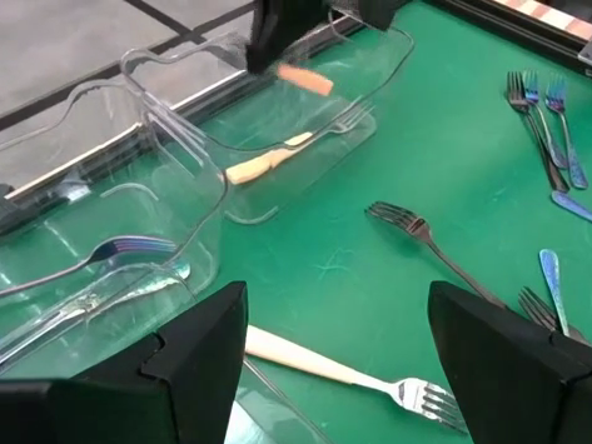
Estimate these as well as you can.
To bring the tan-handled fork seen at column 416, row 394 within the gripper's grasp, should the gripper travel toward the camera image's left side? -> No
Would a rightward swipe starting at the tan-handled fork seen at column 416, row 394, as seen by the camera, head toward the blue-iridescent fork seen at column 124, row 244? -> No
